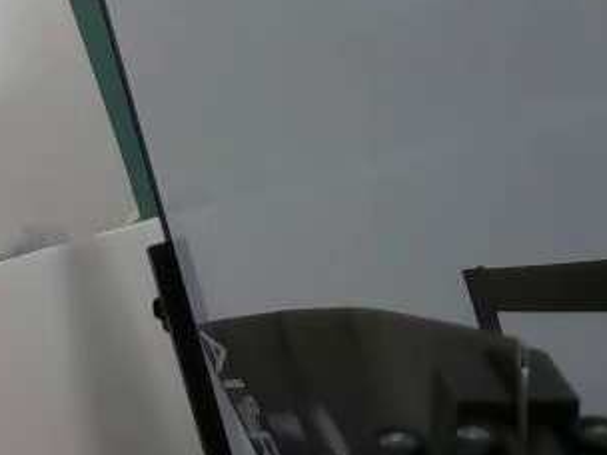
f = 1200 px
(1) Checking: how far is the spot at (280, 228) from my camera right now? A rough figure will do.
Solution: approx. 658 mm
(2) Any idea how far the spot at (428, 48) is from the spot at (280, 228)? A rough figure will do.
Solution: approx. 236 mm
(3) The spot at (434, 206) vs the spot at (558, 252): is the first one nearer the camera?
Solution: no
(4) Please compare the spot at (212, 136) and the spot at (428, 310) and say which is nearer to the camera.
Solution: the spot at (428, 310)
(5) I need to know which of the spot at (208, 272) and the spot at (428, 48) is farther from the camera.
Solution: the spot at (208, 272)
